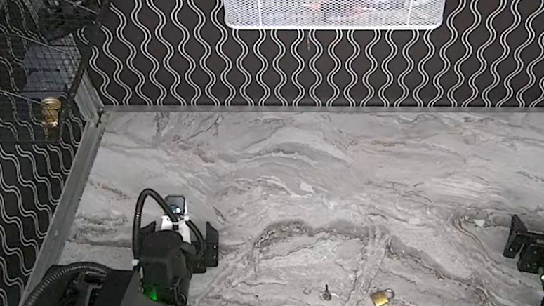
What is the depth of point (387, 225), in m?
1.032
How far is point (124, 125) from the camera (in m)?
1.199
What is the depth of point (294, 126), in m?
1.192
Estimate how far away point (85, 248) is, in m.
1.001
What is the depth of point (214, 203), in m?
1.063
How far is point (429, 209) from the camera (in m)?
1.053
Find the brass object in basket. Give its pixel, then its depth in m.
(50, 104), 0.826 m
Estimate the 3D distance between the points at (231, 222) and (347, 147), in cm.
30.4
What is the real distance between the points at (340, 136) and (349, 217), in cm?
21.2
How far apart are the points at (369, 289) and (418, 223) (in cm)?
17.6
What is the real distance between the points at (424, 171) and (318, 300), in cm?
36.9
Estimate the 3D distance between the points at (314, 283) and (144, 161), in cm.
46.3
